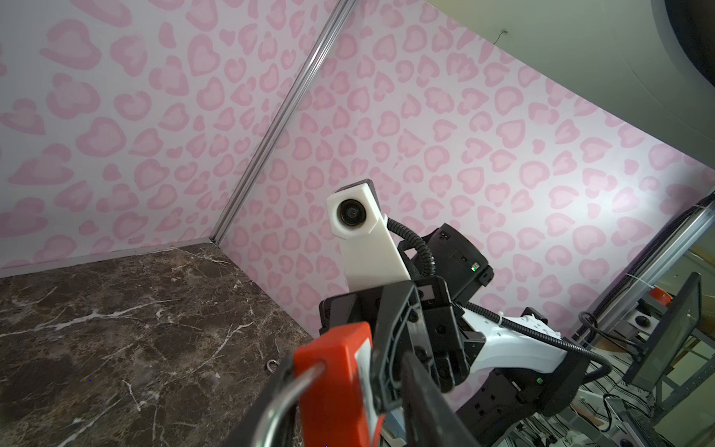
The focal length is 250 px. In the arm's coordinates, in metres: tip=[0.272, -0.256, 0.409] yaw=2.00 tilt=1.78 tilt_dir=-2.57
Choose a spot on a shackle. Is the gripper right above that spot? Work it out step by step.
Shackle: pixel (286, 390)
Spot straight below the gripper: (345, 368)
Offset right in the image ≈ -0.020 m
Offset up in the image ≈ -0.020 m
Image right, in the arm's axes = (cos(yaw), sin(yaw)) = (cos(2.00), sin(2.00)) = (-0.416, 0.909)
Image up, in the arm's axes = (-sin(yaw), cos(yaw)) = (-0.909, -0.416)
Move = offset right × image right + offset up × image up = -0.020 × (-0.416, 0.909) + (-0.020) × (-0.909, -0.416) = (0.027, -0.010) m
Target = tip + move = (0.272, -0.256) + (0.027, -0.010) = (0.299, -0.266) m
Length of the move = √(0.027² + (-0.010)²) = 0.029 m
Lined up (within 0.02 m)? 0.029 ≥ 0.02, so no
